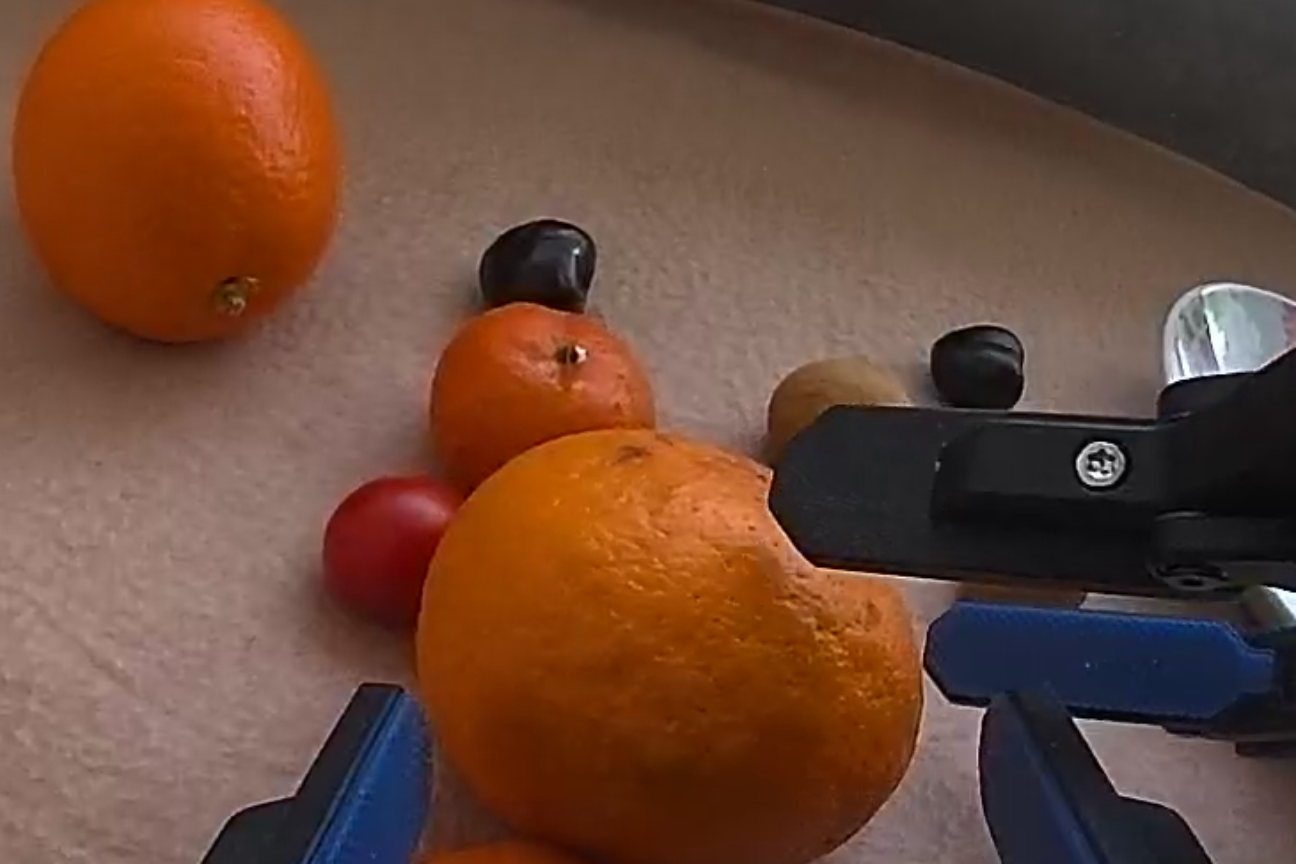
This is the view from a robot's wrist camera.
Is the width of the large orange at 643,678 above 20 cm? No.
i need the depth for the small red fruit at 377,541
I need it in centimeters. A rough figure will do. 16
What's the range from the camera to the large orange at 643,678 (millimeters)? 121
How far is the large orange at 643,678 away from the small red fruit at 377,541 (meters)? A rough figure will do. 0.06
